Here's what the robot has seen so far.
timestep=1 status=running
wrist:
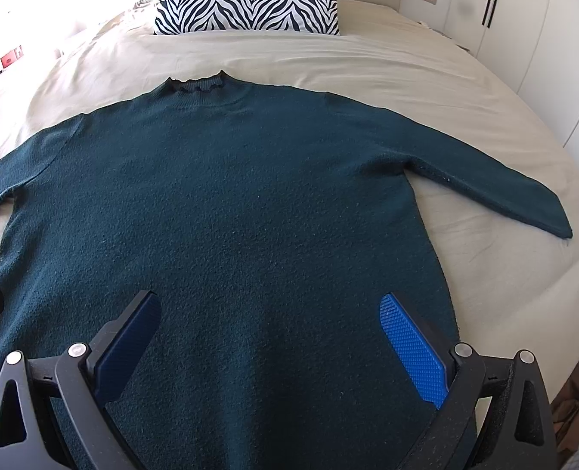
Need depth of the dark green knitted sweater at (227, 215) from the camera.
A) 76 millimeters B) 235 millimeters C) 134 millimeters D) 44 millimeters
B

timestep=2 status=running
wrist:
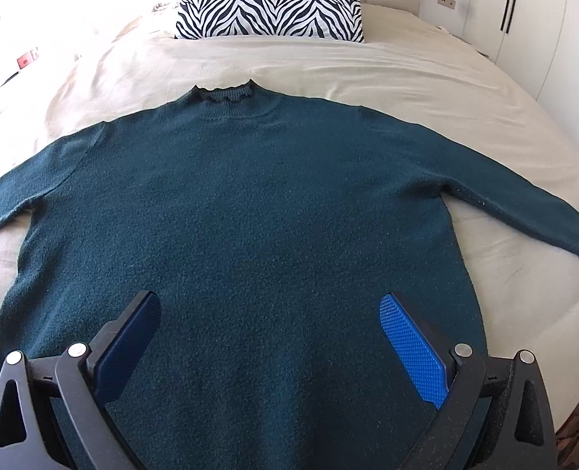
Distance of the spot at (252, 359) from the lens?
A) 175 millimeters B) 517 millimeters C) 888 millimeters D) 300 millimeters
A

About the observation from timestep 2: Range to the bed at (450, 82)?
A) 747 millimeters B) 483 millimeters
B

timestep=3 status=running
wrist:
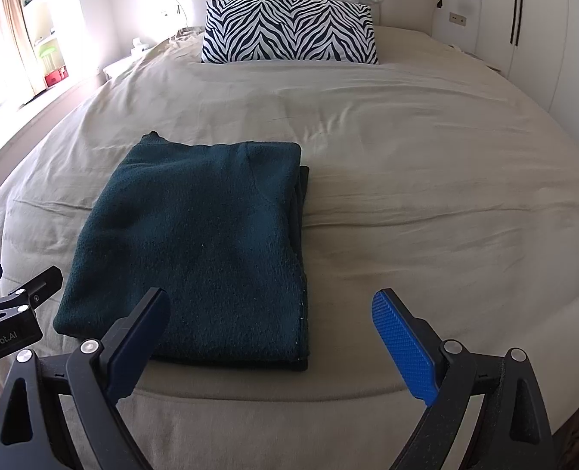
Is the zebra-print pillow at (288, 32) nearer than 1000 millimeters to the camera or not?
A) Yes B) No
A

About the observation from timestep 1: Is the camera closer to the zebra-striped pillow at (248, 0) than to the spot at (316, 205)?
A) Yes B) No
B

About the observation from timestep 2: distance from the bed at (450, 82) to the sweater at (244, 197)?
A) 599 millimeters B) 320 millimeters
A

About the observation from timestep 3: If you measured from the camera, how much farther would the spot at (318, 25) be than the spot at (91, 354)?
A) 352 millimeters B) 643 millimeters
B

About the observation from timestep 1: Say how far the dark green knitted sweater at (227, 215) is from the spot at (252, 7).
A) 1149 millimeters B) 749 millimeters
B

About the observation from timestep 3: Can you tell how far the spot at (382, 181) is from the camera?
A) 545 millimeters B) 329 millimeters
B

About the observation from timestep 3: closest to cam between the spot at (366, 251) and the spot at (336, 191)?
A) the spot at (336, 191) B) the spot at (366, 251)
B

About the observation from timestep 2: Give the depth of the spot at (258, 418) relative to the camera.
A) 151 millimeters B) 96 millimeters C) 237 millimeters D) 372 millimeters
A

